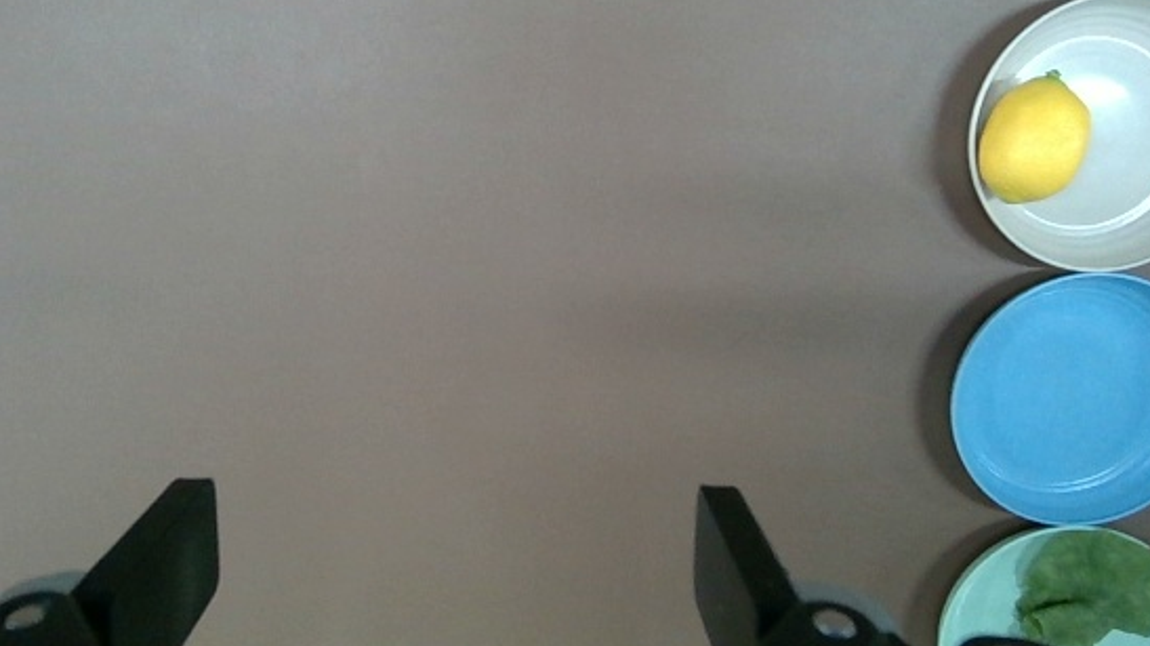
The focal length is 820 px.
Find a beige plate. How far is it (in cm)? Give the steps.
Location: (1123, 190)
Edges: (1071, 1), (1071, 270)
Size in pixels = 270 - 1 = 269 px
Physical size ≈ 19.2 cm
Depth = focal length × physical size / size in pixels = 820 × 19.2 / 269 = 58.5 cm
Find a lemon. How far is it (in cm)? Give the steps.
Location: (1033, 142)
Edges: (994, 104), (1070, 180)
Size in pixels = √((1070 - 994)² + (180 - 104)²) = 107 px
Physical size ≈ 7.0 cm
Depth = focal length × physical size / size in pixels = 820 × 7.0 / 107 = 53.6 cm
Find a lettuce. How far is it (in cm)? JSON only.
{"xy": [1092, 590], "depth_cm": 60.4}
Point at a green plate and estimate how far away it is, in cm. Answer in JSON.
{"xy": [976, 611], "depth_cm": 61.8}
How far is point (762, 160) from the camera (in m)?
0.60
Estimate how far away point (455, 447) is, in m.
0.63
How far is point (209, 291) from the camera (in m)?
0.61
